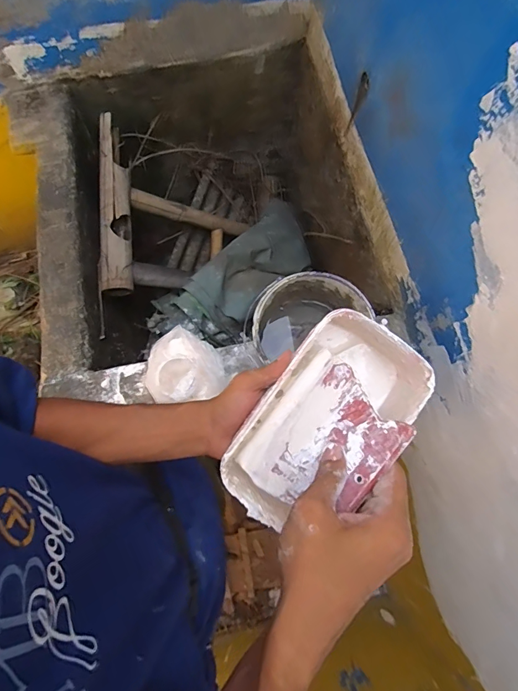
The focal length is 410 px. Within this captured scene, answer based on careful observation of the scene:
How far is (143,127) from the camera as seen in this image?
1169mm

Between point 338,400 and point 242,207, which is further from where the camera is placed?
point 242,207

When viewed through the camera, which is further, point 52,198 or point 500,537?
point 52,198

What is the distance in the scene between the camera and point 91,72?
37.60 inches

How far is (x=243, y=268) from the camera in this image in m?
1.12

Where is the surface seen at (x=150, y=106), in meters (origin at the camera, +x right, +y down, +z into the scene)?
(-0.314, -0.696, 1.104)

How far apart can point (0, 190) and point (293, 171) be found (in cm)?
103.7

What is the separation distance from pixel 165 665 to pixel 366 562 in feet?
0.72

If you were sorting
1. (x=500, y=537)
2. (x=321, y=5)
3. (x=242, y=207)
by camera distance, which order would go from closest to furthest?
(x=500, y=537), (x=321, y=5), (x=242, y=207)

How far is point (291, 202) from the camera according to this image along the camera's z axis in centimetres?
152.2

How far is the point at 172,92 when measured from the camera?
3.556ft

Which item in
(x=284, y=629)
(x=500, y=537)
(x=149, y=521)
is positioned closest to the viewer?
(x=284, y=629)

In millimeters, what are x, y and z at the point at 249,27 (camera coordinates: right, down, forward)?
(-23, -789, 941)

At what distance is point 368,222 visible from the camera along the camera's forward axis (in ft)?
2.89

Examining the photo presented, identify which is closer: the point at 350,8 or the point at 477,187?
the point at 477,187

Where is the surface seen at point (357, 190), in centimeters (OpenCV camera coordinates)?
(21.8, -34.9, 88.9)

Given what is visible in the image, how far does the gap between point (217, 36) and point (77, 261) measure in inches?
26.18

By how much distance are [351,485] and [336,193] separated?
2.908ft

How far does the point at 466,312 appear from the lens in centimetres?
60.2

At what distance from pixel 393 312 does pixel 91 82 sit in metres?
0.96

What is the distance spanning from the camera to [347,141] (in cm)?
88.5

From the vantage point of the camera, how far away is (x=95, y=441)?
1.343ft

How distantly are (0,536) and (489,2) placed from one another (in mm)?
656
